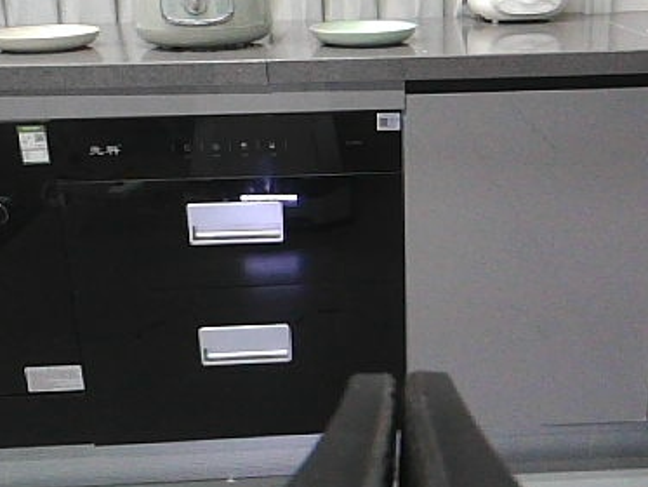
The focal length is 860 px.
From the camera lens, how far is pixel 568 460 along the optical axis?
1677 millimetres

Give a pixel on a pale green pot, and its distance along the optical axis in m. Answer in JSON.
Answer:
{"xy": [197, 6], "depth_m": 1.475}

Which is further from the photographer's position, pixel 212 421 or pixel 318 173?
pixel 212 421

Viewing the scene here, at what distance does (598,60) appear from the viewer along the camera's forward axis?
54.63 inches

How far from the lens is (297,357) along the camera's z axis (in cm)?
161.7

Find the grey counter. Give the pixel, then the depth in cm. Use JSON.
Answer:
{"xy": [575, 39], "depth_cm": 152.7}

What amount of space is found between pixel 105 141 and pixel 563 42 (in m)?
0.813

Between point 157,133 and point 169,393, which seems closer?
point 157,133

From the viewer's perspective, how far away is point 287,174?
4.893 feet

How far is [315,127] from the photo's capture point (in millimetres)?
1460

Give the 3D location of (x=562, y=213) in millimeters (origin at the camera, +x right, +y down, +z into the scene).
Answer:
(413, -52, 1472)

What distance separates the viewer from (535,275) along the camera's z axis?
1.521 metres

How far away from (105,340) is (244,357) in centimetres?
24.9

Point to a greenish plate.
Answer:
(363, 30)

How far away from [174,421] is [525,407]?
0.655 m

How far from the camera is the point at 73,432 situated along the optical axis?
5.439 feet

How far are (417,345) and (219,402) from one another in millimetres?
381

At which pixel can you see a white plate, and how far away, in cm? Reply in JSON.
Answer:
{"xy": [42, 39], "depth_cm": 152.9}

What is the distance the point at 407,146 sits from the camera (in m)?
1.462

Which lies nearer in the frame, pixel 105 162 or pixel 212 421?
pixel 105 162

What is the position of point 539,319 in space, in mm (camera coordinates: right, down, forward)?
(392, 139, 1549)
